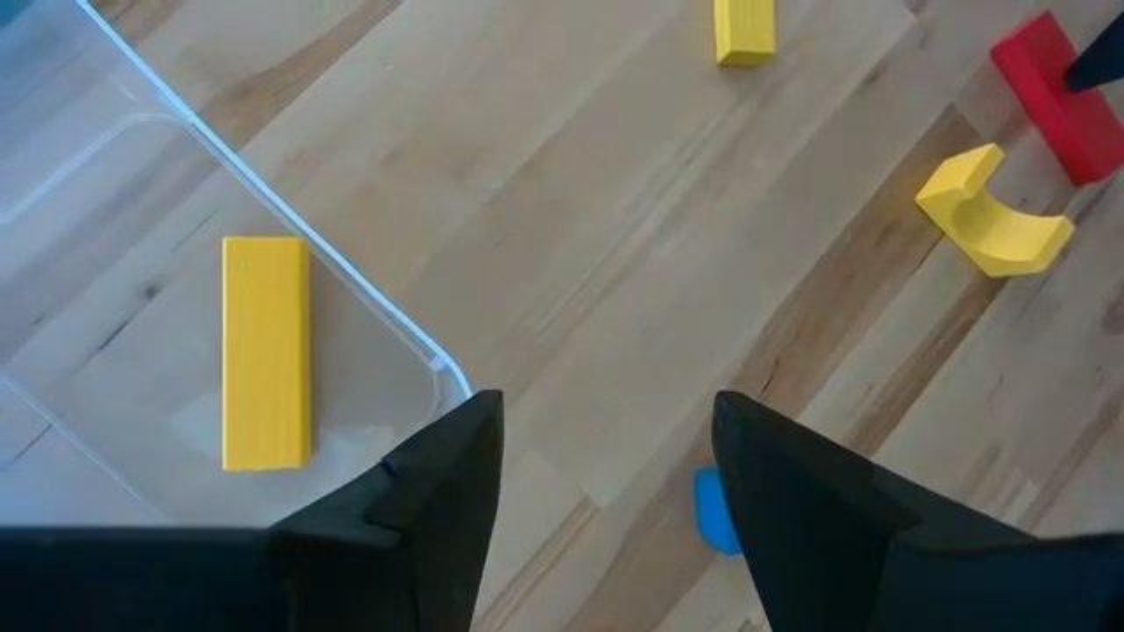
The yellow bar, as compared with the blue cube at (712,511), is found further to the left in the image.
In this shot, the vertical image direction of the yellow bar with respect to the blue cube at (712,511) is up.
